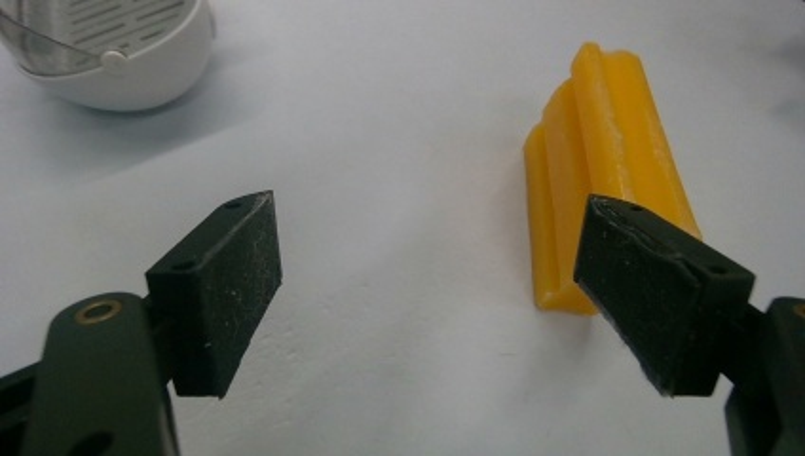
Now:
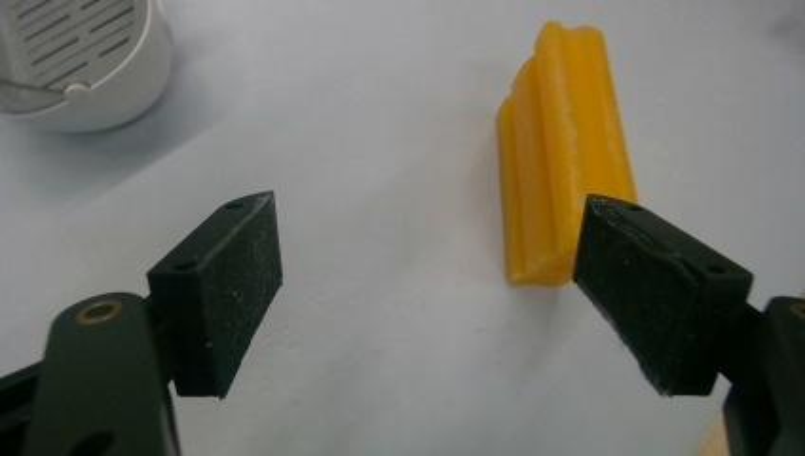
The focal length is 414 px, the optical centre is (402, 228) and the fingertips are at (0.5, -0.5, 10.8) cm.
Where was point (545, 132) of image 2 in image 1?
[585, 139]
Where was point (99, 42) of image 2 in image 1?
[143, 28]
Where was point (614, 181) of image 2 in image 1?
[663, 185]
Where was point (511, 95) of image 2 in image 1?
[542, 122]
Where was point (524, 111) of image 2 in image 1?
[559, 128]
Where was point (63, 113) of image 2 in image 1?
[95, 81]
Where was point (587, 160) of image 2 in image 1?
[633, 163]
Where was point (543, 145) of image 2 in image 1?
[582, 154]
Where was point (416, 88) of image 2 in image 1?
[445, 112]
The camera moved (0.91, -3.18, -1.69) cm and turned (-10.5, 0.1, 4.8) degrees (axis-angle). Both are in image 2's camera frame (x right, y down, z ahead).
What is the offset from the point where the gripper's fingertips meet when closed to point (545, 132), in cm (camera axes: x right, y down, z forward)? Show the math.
Same point in image 1: (585, 139)
Lens distortion: small
With the camera's turn undone = (585, 139) rotated by (10.5, -0.1, -4.8) degrees = (584, 39)
Parallax in y = 39 − 132 = -93 px
Pixels from centre = 39 − 228 = -189 px
Depth = (focal length × move down − pixels from centre × move ahead) ÷ parallax = (414 × (-3.18) − (-189) × (-1.69)) ÷ (-93) = (-1316.52 − 319.41) ÷ (-93) = -1635.93 ÷ (-93) = 17.6 cm
Right of the camera = (x − centre x) × depth ÷ focal length = (545 − 402) × 17.6 ÷ 414 = 6.1 cm
Down from the camera = (y − centre y) × depth ÷ focal length = (132 − 228) × 17.6 ÷ 414 = -4.1 cm
Offset = (right, down, depth) − fingertips = (6.1, -4.1, 17.6) − (0.5, -0.5, 10.8) = (5.6, -3.6, 6.8) cm
Would the fingertips close on that exact spot? no
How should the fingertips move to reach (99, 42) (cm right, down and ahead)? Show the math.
Same point in image 1: (143, 28)
Lens distortion: small
With the camera's turn undone = (143, 28) rotated by (10.5, -0.1, -4.8) degrees = (92, -50)
Parallax in y = -50 − 42 = -92 px
Pixels from centre = -50 − 228 = -278 px
Depth = (focal length × move down − pixels from centre × move ahead) ÷ parallax = (414 × (-3.18) − (-278) × (-1.69)) ÷ (-92) = (-1316.52 − 469.82) ÷ (-92) = -1786.34 ÷ (-92) = 19.4 cm
Right of the camera ≈ -14.4 cm
Down from the camera ≈ -8.9 cm
Offset = (right, down, depth) − fingertips = (-14.4, -8.9, 19.4) − (0.5, -0.5, 10.8) = (-14.9, -8.4, 8.6) cm
Would the fingertips close on that exact spot? no
